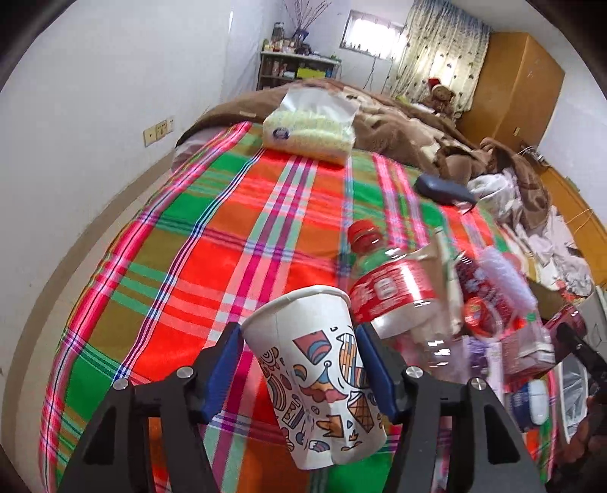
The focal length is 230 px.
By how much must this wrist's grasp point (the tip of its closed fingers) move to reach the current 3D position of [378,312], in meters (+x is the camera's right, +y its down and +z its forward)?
(0.047, -0.007, 0.002)

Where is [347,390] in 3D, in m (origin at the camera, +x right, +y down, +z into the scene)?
(0.018, 0.049, 0.081)

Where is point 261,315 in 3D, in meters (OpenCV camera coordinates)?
(-0.017, 0.021, 0.098)

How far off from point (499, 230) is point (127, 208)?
4.459 feet

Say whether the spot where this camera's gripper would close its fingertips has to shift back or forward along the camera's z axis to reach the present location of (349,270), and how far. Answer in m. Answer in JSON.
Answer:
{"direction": "forward", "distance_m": 0.072}

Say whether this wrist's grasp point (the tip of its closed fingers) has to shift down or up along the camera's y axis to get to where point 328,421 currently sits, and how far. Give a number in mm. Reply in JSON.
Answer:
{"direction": "down", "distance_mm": 26}

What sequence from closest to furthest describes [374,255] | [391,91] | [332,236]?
1. [374,255]
2. [332,236]
3. [391,91]

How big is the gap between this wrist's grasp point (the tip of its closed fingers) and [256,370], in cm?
4.3

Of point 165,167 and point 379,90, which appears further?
point 379,90

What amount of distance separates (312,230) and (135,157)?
3.588 ft

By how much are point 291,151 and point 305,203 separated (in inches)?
4.86

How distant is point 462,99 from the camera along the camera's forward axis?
5.025ft

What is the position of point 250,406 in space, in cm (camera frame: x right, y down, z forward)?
(-3.1, 8.6, 12.2)

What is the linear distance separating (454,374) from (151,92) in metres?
1.336

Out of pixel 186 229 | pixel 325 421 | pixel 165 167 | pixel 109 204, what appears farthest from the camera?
pixel 165 167

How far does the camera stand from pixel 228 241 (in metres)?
0.197

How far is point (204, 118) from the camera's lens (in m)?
0.427

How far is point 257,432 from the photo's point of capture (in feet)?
0.367

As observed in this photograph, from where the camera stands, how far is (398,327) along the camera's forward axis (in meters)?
0.125

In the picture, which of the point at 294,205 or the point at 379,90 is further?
the point at 379,90

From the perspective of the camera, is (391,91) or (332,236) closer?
(332,236)

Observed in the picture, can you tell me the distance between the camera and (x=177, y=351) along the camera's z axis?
13.2cm

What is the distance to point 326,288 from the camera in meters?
0.102

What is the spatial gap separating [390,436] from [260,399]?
0.094 meters

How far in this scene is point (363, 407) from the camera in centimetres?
8.0

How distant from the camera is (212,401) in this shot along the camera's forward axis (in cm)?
6.7
